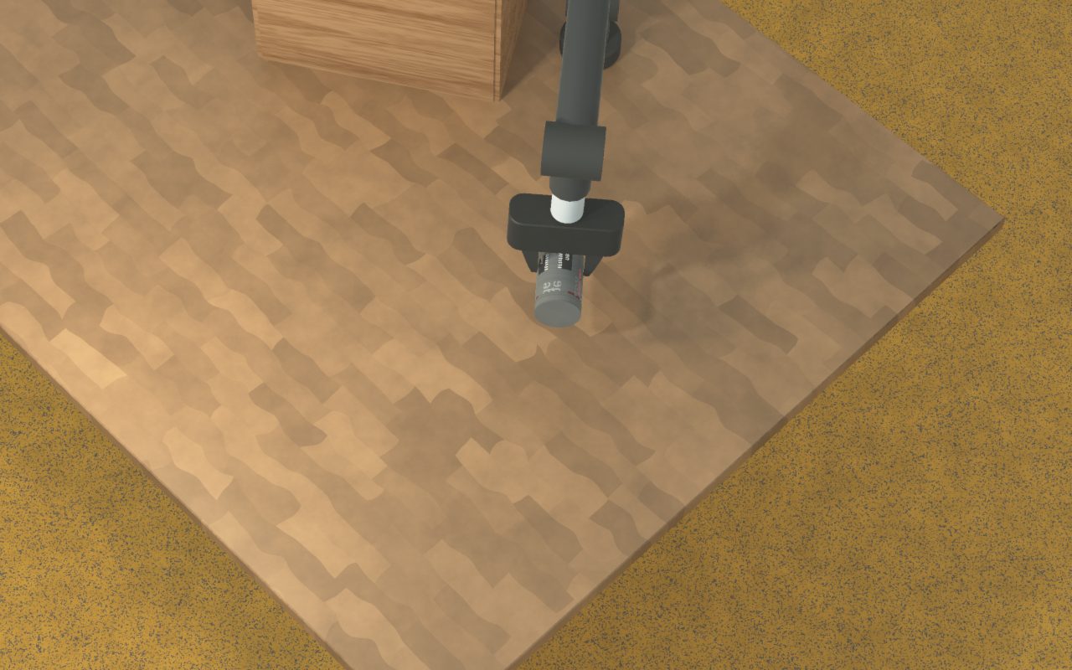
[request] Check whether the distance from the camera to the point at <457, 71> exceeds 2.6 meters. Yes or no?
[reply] yes
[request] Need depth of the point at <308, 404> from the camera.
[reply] ~3.27 meters
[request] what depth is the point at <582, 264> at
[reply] ~3.25 meters
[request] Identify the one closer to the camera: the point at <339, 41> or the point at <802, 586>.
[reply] the point at <339, 41>
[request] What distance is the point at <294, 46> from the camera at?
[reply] ~3.54 meters
